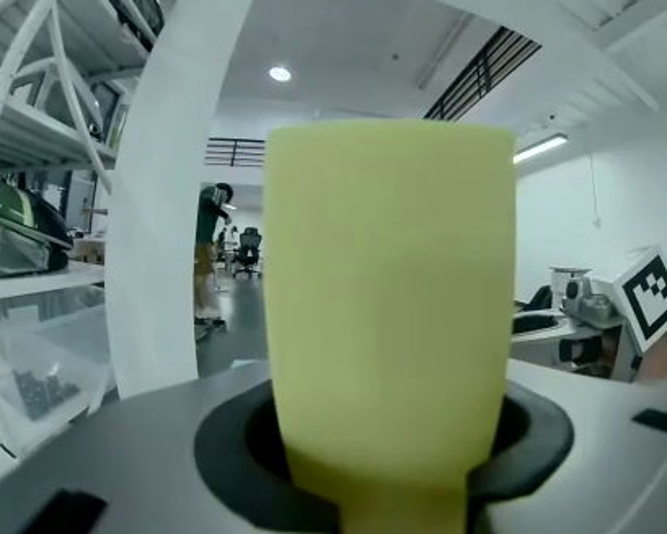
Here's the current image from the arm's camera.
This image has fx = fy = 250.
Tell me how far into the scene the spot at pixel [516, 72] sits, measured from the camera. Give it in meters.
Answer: About 1.569 meters
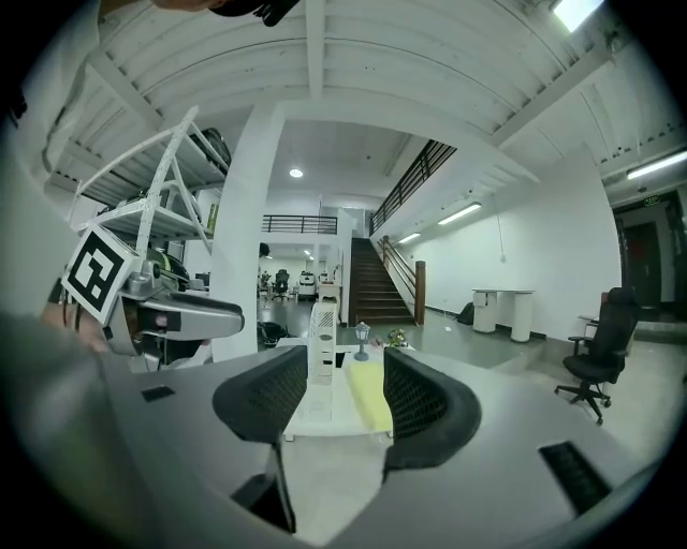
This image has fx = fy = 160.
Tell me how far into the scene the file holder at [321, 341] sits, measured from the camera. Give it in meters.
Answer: About 0.585 meters
